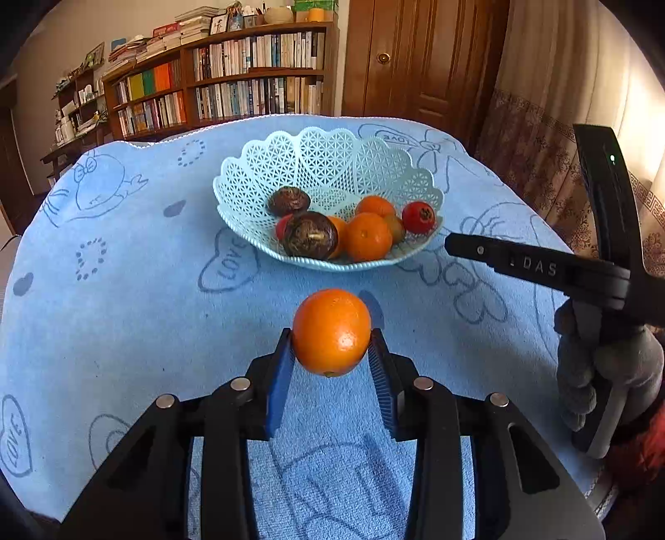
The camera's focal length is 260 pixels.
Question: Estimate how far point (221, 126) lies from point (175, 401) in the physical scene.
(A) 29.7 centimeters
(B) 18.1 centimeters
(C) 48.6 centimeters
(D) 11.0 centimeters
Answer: C

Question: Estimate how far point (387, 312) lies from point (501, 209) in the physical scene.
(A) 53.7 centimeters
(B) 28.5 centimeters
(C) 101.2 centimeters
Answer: B

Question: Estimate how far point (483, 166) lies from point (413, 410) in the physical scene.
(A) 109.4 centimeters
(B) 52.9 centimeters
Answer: B

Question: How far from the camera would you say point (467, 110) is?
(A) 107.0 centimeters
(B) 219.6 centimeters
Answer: A

